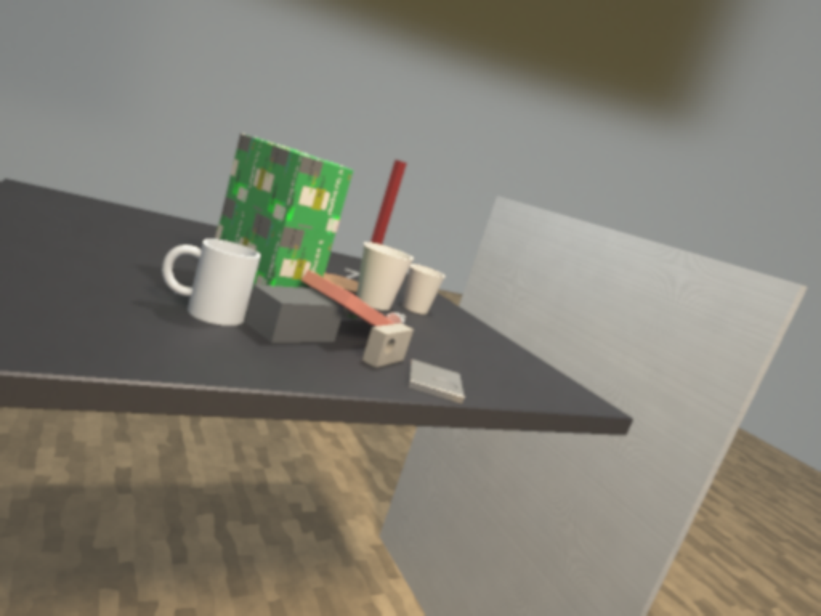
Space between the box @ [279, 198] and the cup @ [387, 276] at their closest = 146 mm
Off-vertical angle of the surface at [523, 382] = 90°
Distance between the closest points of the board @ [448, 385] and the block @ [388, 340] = 15 mm
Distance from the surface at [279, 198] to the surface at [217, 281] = 144 mm
